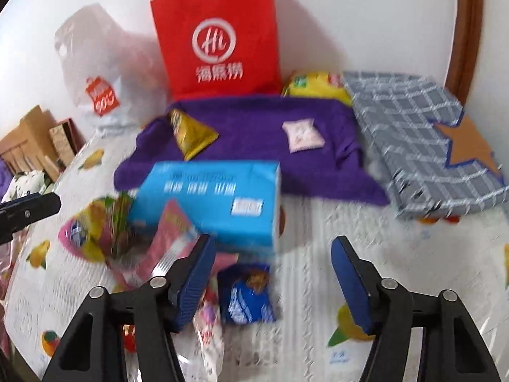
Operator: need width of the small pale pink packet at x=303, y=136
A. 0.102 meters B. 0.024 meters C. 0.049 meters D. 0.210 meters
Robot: C
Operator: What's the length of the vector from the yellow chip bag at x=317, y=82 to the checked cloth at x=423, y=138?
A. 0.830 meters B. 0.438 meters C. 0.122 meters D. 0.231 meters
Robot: D
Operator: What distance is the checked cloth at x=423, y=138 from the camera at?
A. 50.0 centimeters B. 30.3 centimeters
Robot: B
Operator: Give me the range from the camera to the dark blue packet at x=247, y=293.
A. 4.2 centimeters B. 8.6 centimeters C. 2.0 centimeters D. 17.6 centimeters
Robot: D
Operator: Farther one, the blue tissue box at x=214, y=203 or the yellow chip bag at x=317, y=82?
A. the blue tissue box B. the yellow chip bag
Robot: B
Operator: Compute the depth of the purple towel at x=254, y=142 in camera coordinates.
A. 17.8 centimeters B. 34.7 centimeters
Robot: B
